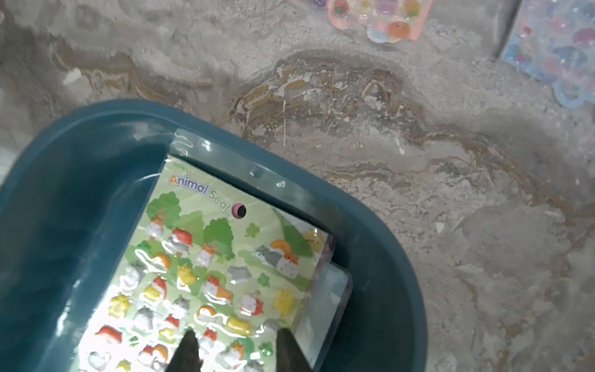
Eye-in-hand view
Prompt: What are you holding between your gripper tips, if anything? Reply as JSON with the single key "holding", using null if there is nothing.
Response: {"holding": null}

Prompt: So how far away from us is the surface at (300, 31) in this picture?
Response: 18.9 cm.

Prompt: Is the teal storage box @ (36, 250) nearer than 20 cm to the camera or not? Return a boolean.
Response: True

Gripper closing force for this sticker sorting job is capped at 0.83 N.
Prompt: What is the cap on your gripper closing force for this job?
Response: 0.83 N

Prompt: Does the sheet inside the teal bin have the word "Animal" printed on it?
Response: Yes, the word "Animal" is printed near its top edge.

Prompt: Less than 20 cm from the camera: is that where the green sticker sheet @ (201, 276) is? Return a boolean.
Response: True

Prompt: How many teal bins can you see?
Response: One

